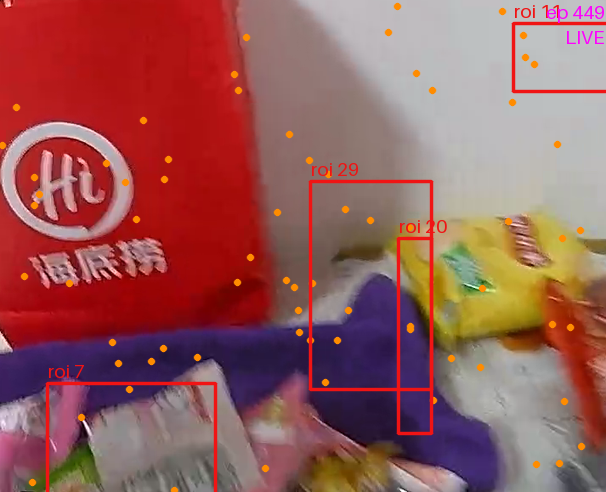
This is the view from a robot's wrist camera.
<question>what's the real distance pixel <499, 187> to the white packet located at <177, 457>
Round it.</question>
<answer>~15 in</answer>
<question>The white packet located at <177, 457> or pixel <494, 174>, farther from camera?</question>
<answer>pixel <494, 174></answer>
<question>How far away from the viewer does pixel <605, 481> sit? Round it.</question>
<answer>~10 in</answer>
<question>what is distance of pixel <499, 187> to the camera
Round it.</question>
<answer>~19 in</answer>
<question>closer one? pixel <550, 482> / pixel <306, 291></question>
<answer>pixel <550, 482></answer>
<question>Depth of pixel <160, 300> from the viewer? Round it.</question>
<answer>~14 in</answer>
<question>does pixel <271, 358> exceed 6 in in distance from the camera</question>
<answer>yes</answer>
